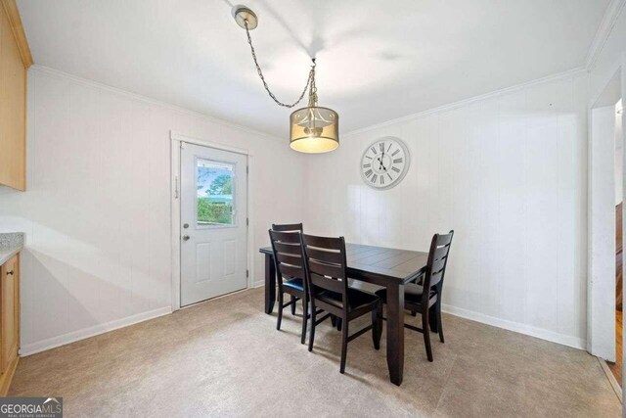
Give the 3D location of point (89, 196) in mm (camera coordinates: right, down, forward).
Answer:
(-2069, -118, 2271)

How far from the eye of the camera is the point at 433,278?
188 centimetres

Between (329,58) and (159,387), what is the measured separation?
2.62m

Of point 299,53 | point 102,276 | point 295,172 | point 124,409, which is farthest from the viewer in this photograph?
point 295,172

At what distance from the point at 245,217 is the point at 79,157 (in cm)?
183

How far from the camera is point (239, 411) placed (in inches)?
56.2

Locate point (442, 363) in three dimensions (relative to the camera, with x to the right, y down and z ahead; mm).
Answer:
(976, 1164, 1849)

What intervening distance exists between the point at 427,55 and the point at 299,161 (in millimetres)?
2647

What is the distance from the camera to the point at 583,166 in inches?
80.8

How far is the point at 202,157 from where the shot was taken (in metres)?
3.05

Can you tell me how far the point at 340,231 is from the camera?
3844 mm

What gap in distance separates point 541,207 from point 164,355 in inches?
137

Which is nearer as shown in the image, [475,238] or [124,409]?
[124,409]

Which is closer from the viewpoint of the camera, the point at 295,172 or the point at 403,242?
the point at 403,242

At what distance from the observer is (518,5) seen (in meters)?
1.44

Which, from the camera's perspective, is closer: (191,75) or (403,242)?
(191,75)

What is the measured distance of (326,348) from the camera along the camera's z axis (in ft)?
6.75

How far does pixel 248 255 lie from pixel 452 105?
3184 millimetres

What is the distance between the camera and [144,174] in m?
2.60

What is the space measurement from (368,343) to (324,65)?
2381 mm

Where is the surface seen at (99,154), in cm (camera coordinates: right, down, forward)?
(-202, -52, 232)

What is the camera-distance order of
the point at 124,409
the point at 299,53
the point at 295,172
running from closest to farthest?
the point at 124,409 < the point at 299,53 < the point at 295,172

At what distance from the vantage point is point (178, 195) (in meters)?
2.84
